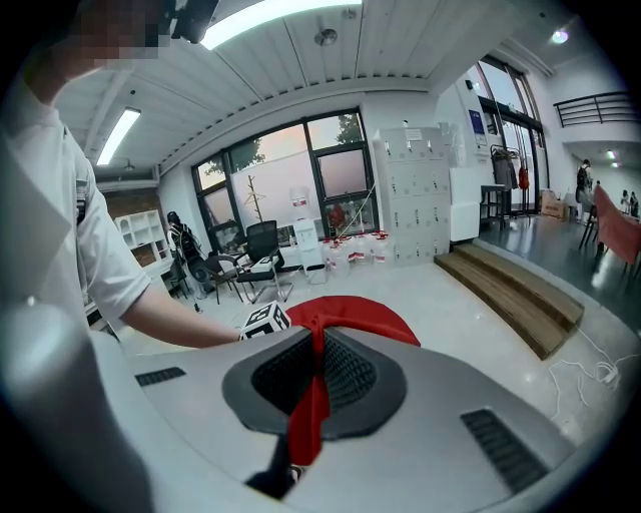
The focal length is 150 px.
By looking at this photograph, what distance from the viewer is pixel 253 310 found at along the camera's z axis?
66.86 inches

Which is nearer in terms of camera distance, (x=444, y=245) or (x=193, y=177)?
(x=444, y=245)

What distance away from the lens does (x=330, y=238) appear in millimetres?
2423

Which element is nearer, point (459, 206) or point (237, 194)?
point (459, 206)

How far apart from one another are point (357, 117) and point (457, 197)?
78.22 inches

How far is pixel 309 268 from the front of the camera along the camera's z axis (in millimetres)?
2067

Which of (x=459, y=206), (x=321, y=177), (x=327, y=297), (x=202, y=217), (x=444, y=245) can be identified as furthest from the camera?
(x=202, y=217)

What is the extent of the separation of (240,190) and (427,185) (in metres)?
3.050

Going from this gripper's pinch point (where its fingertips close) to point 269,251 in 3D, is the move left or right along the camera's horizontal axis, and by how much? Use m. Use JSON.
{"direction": "left", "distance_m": 0.664}

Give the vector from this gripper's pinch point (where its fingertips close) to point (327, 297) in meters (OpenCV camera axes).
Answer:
(0.024, 0.138, 0.528)

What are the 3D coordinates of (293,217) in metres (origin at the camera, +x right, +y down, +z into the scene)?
(-0.422, -0.503, 2.141)

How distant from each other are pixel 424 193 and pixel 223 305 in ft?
10.135

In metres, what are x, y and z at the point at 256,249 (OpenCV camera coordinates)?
(-0.864, -0.034, 1.883)

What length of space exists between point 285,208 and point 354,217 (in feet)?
3.959

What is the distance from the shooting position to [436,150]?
141.5cm

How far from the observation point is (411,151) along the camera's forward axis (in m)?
1.479

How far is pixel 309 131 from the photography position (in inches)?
84.39

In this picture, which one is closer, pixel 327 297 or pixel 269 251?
pixel 327 297

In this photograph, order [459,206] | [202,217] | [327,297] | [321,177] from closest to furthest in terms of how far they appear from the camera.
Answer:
[327,297] < [459,206] < [321,177] < [202,217]

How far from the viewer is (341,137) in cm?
214.6

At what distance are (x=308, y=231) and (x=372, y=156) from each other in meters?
1.544

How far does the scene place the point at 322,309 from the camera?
56.1cm

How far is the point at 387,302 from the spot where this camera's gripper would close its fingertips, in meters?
1.530

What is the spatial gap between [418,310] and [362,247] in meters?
1.161

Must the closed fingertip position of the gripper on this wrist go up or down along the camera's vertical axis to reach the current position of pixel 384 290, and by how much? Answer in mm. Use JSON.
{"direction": "down", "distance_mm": 368}

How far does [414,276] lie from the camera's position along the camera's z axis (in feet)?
5.588

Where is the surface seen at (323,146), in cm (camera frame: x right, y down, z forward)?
(-0.2, -175.3, 221.4)
